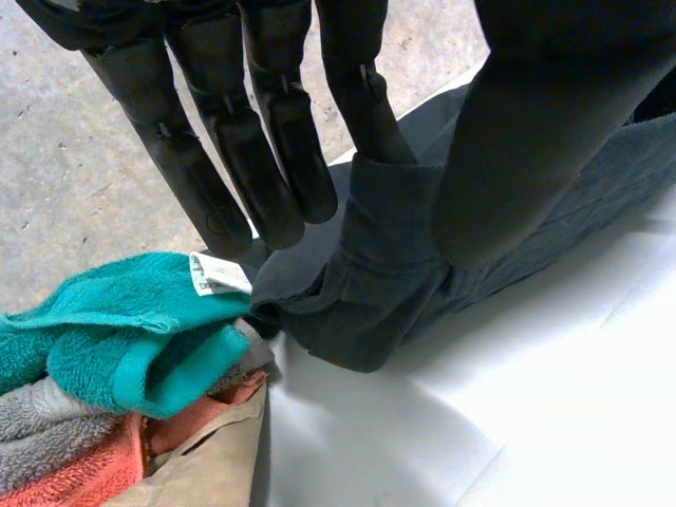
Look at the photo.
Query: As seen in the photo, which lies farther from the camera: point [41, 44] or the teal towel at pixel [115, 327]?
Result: Point [41, 44], by depth.
